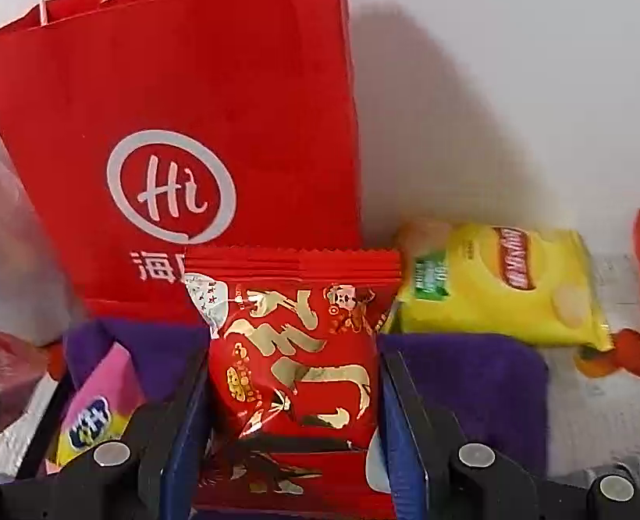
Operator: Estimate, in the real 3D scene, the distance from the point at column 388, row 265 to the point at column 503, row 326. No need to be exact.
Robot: I'd say 25 cm.
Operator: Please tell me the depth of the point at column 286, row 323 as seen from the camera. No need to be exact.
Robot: About 11 cm.
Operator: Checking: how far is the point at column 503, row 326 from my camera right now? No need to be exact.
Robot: It's roughly 34 cm from the lens.
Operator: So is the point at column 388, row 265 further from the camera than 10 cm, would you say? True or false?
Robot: True
